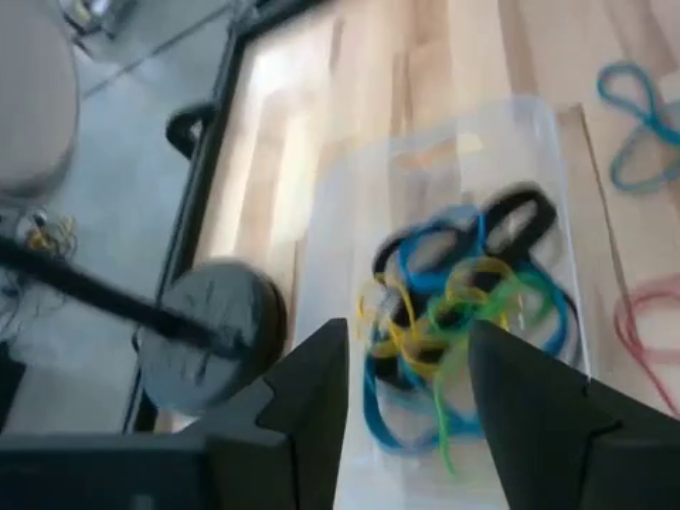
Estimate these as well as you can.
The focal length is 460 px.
Q: What is the projected distance from the fingertips to the bin located at x=335, y=269 along the approach direction?
A: That'd be 232mm.
Q: Please say if the bin located at x=335, y=269 is on the left or right of the tool.
A: Easy: left.
